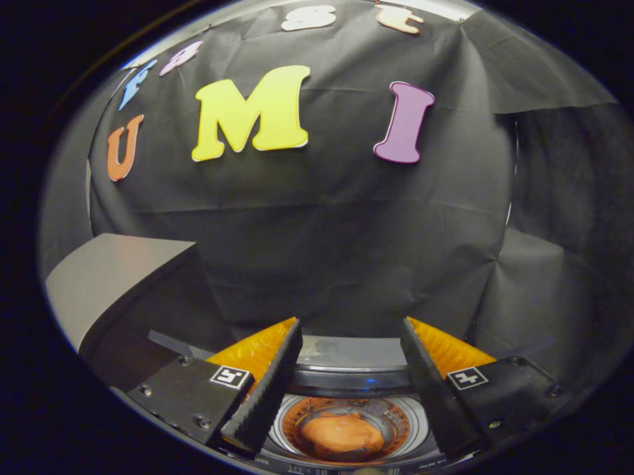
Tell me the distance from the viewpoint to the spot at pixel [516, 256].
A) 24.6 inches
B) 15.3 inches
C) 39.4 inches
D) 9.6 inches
B

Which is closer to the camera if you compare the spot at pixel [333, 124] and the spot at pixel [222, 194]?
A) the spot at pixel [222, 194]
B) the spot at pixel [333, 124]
B

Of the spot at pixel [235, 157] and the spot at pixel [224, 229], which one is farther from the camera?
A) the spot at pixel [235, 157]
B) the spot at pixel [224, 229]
B

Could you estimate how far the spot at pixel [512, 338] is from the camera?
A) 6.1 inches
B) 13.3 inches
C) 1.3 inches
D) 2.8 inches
B

